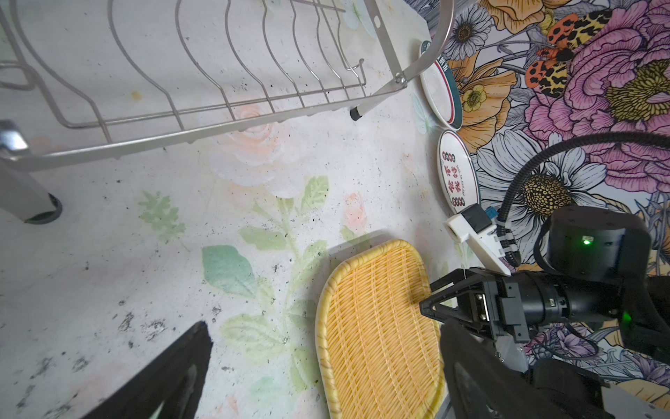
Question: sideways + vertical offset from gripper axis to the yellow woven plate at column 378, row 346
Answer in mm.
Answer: right 57, then down 169

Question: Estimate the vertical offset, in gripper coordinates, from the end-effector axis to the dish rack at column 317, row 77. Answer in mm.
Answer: up 86

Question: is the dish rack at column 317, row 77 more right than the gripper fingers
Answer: nope

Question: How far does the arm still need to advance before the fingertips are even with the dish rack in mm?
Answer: 258

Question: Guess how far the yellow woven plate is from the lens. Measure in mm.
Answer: 267

